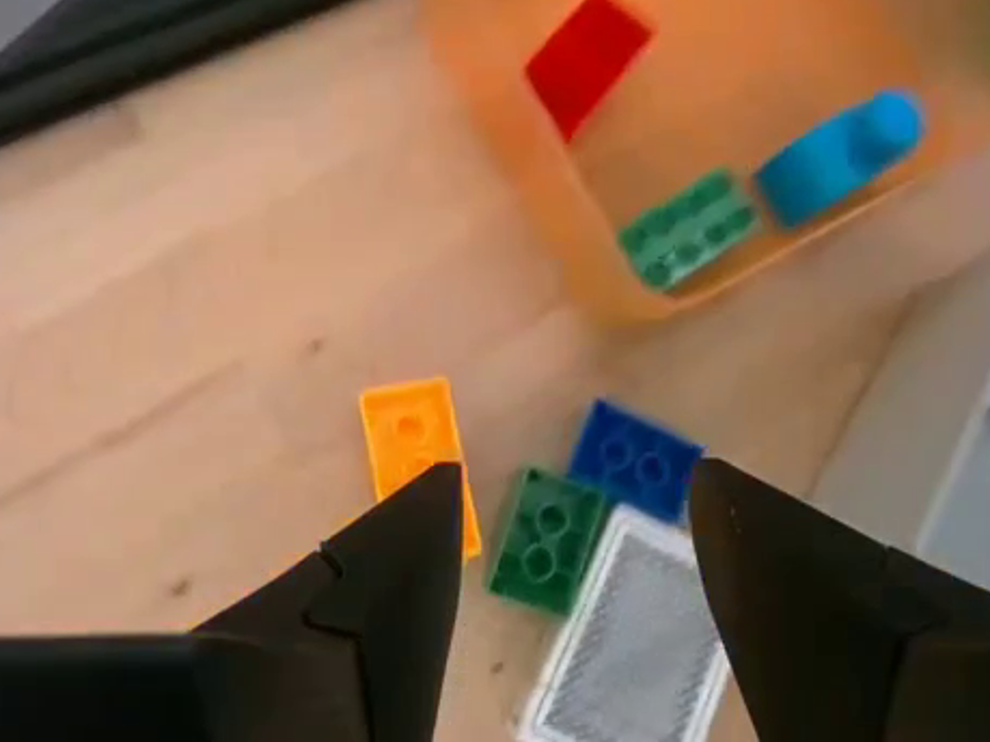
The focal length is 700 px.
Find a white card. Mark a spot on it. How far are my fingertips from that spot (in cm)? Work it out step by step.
Where the fingertips would meet: pixel (573, 483), depth ≈ 11.0 cm
White card: pixel (628, 633), depth ≈ 25.3 cm
Forward = object depth − fingertip depth = 25.3 − 11.0 = 14.3 cm
Right of the fingertips ≈ 3.4 cm
Down from the fingertips ≈ 7.9 cm
Distance = √(forward² + right² + down²) = √(14.3² + 3.4² + 7.9²) = 16.7 cm
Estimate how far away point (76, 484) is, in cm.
23.9
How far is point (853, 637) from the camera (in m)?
0.063
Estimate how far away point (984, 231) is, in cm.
35.0
